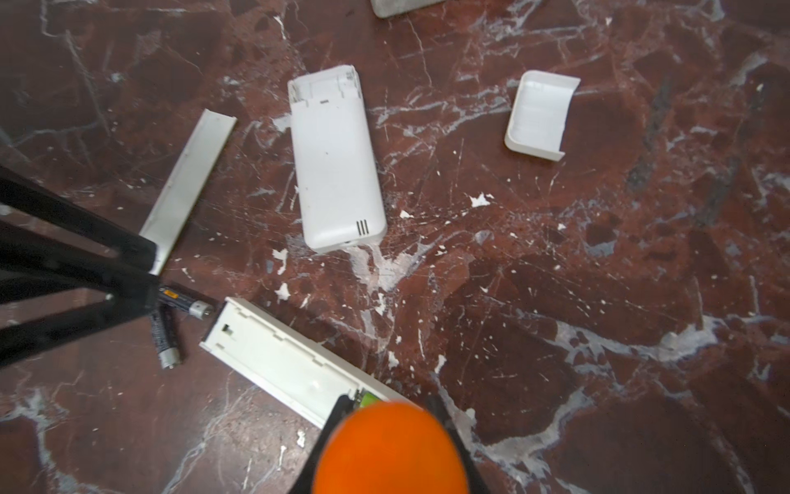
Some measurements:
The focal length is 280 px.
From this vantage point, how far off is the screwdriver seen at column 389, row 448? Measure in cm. 6 centimetres
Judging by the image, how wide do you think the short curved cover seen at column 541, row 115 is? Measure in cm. 4 centimetres
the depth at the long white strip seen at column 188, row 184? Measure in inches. 8 inches
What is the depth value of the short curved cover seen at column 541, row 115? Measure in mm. 190 millimetres
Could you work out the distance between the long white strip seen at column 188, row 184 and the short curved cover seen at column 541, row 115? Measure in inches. 10 inches
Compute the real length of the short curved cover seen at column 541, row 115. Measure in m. 0.06 metres
